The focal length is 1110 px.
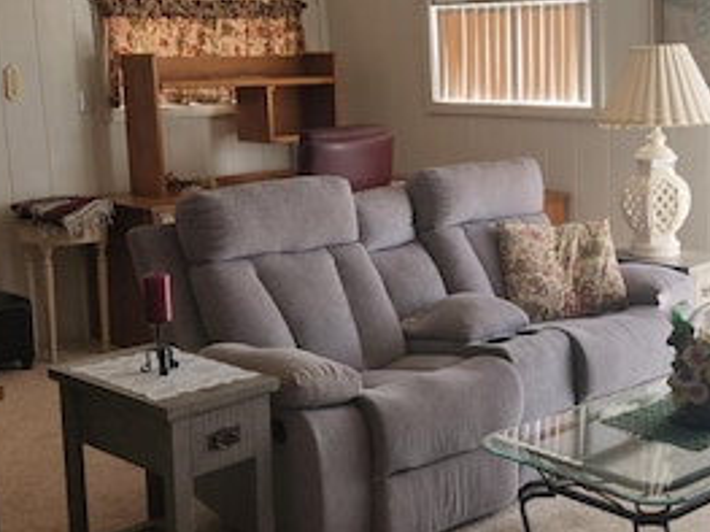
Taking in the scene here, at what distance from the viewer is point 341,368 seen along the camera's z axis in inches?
127

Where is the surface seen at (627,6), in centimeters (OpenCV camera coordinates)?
(134, -127, 529)

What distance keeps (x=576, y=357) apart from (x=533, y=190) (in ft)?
3.31

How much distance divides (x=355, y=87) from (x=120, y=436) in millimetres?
4140

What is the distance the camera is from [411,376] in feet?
11.3

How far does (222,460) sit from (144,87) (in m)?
3.10

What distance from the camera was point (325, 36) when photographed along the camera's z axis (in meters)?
6.93

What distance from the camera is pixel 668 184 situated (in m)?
4.56

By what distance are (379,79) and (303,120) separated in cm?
51

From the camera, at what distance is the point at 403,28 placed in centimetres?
649

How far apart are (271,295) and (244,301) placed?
0.41ft

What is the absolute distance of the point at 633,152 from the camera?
5.36 m

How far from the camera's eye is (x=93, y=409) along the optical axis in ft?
10.5

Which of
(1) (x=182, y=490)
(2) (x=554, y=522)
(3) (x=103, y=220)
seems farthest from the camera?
(3) (x=103, y=220)

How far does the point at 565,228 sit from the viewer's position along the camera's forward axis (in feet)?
14.4

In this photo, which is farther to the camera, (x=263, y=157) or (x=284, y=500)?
(x=263, y=157)

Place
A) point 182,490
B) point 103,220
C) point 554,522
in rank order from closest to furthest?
point 182,490
point 554,522
point 103,220

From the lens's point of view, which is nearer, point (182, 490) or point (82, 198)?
point (182, 490)

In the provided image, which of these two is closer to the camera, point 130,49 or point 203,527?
point 203,527

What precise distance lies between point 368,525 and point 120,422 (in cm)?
74

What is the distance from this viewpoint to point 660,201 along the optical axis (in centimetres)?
455

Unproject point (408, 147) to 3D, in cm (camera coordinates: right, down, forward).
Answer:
(33, -71, 662)

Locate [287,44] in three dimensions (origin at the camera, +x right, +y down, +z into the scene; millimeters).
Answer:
(-386, -1309, 6636)
